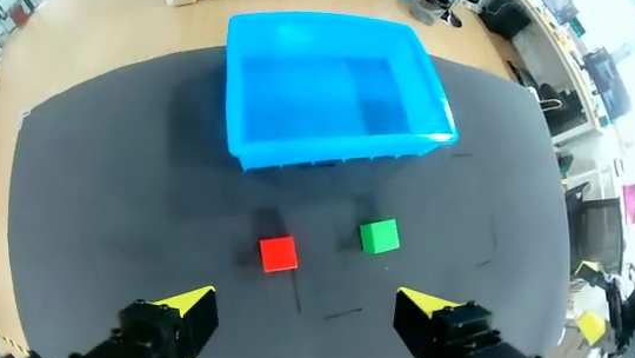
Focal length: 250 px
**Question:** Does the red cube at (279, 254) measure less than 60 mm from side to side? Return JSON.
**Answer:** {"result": true}

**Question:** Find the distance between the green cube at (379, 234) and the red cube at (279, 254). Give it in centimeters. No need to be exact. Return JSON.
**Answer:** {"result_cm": 10}

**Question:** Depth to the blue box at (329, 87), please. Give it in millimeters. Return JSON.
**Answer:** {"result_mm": 278}

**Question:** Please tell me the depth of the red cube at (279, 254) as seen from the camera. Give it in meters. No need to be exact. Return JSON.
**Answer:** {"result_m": 0.22}

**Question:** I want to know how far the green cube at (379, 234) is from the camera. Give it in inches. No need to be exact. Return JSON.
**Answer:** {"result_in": 9}

